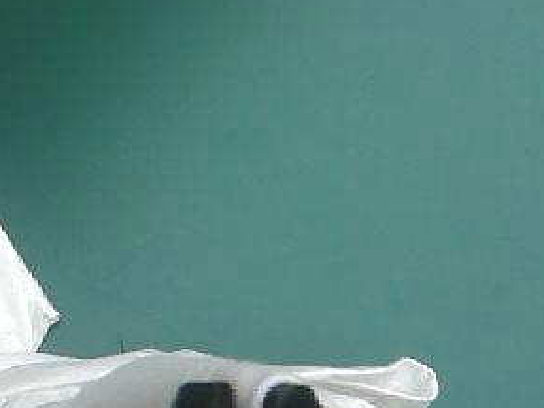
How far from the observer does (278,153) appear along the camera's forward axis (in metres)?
0.473

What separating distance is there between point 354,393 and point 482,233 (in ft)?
0.359

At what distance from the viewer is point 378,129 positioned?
0.486 meters

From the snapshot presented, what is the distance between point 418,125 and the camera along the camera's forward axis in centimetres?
49.0

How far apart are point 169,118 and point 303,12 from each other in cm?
9.8

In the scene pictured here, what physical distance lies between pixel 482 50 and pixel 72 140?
0.741ft

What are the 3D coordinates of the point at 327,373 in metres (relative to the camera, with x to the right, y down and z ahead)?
(0.025, 0.077, 0.427)

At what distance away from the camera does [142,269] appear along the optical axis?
44.0cm

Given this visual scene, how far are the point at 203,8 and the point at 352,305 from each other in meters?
0.177

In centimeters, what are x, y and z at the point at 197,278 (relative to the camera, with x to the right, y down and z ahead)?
(-3.6, 3.6, 44.2)

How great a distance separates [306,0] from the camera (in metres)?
0.508

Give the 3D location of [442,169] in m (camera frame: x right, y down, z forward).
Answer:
(0.088, -0.018, 0.483)

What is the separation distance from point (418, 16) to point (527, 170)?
0.104 meters

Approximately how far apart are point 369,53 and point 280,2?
2.18 inches

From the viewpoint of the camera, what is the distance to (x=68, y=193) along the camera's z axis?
44.8cm

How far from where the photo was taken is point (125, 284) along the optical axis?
436mm

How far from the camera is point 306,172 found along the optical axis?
1.546 ft

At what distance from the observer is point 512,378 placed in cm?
44.8
